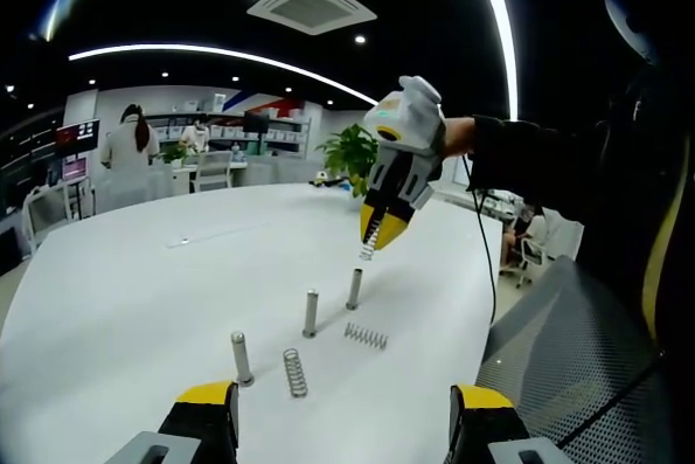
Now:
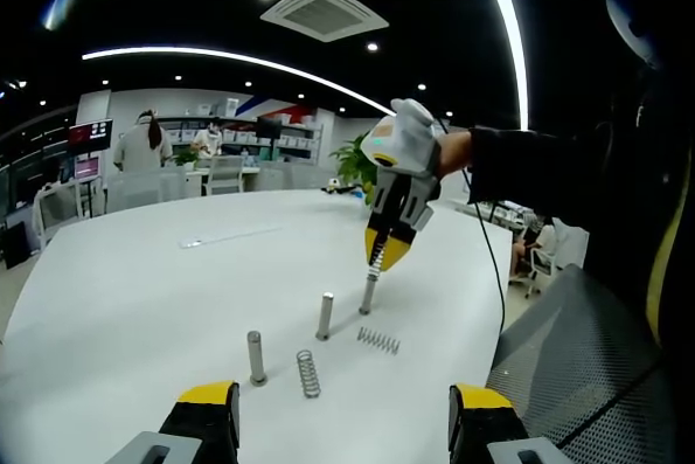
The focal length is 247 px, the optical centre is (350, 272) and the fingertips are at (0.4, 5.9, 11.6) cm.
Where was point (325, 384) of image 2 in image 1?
[312, 383]
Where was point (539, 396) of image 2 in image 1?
[530, 392]
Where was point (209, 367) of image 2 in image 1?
[196, 369]
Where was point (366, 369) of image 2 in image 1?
[354, 367]
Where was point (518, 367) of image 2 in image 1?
[509, 361]
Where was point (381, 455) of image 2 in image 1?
[372, 454]
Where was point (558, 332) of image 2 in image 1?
[552, 327]
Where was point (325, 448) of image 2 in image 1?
[314, 448]
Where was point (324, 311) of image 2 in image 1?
[309, 308]
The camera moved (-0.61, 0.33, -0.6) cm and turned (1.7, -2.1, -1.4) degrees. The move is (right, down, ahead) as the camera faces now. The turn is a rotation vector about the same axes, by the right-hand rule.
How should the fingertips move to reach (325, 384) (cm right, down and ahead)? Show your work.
In image 1: (312, 383)
Lens distortion: small
With the camera's turn undone = (312, 383) rotated by (-1.7, 2.1, 1.4) degrees = (318, 390)
Disparity in x = 318 - 325 = -7 px, too small to triangulate
Depth ≈ 22.1 cm
Right of the camera ≈ -2.4 cm
Down from the camera ≈ 10.8 cm
From the fingertips = (right, down, depth) - fingertips = (-2.4, 10.8, 22.1) - (0.4, 5.9, 11.6) = (-2.8, 4.9, 10.5) cm
Between the fingers? no
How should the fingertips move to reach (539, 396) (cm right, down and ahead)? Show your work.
In image 1: (530, 392)
Lens distortion: too large to triangulate
Depth ≈ 16.4 cm
Right of the camera ≈ 18.3 cm
Down from the camera ≈ 12.1 cm
From the fingertips = (right, down, depth) - fingertips = (18.3, 12.1, 16.4) - (0.4, 5.9, 11.6) = (17.9, 6.2, 4.8) cm
Between the fingers? no
